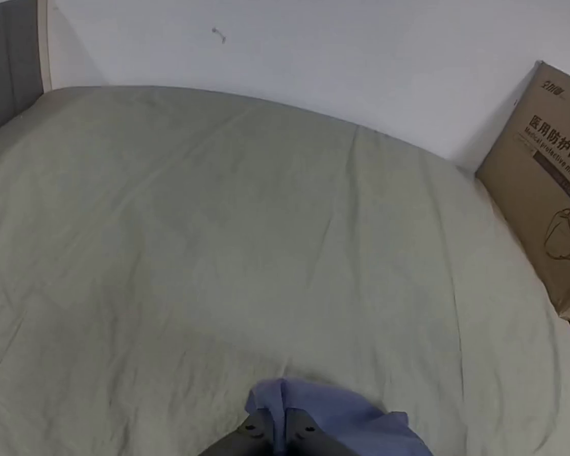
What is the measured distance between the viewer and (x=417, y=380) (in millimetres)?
268

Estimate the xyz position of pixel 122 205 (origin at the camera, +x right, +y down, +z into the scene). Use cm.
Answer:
(-22.4, -4.0, 36.7)

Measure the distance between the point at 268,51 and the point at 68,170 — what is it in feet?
1.965

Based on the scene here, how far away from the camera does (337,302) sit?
325 mm

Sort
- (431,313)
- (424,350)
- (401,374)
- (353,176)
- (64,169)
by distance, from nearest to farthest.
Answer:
(401,374)
(424,350)
(431,313)
(64,169)
(353,176)

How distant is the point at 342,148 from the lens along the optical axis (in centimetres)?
65.7

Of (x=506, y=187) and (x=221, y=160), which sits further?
(x=506, y=187)

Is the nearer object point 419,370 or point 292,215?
point 419,370

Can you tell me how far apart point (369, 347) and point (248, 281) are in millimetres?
153

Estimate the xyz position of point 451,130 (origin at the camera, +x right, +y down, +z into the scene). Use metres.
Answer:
(0.528, -0.337, 0.824)

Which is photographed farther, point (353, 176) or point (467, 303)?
point (353, 176)

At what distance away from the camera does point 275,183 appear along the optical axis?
47.8 cm

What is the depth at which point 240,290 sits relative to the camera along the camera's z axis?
1.007 ft

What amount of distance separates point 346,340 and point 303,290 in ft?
0.246

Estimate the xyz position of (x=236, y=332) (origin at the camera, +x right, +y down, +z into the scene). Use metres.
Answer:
(-0.048, 0.102, 0.269)

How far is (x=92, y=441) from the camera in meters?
0.158

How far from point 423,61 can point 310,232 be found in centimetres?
67.8

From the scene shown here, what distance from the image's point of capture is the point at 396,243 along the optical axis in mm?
436

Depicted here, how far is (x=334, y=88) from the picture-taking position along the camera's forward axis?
2.594 ft

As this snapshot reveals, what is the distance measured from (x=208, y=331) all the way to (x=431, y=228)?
0.437 metres

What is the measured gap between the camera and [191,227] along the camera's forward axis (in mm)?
362

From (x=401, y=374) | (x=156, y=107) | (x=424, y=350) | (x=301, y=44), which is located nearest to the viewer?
(x=401, y=374)

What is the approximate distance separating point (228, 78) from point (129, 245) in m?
0.662
